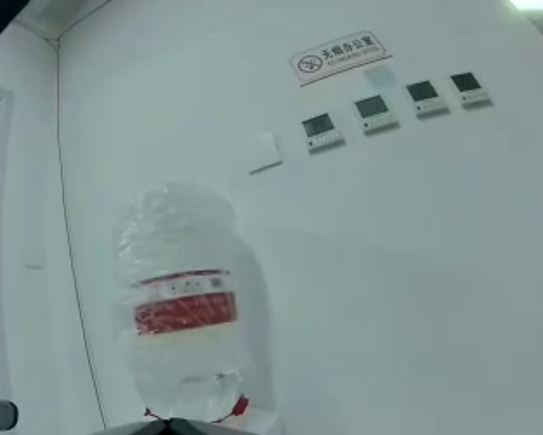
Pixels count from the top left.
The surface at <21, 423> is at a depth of 0.446 metres.
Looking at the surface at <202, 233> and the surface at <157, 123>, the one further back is the surface at <157, 123>.
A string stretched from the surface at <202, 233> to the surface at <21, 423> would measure 1.007 metres.
